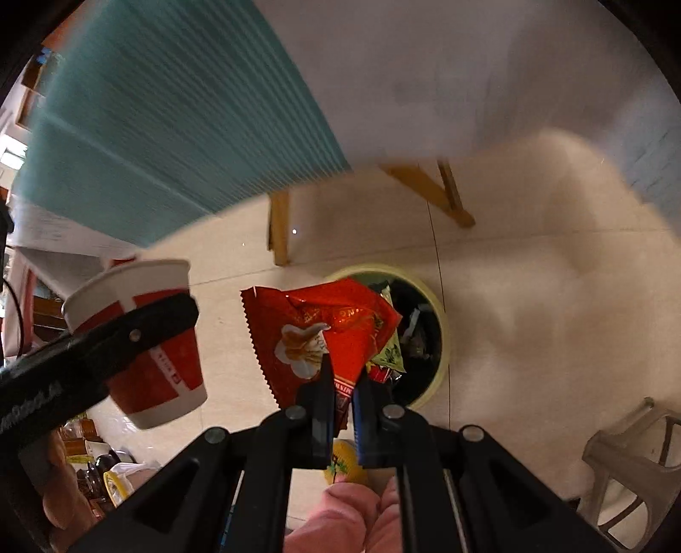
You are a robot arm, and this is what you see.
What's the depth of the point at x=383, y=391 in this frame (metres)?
Approximately 0.091 m
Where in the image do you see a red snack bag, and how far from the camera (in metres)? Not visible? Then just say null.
x=324, y=328, 0.121 m
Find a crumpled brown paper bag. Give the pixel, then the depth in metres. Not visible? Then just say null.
null
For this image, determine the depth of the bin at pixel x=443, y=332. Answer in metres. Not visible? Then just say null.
Approximately 0.333 m
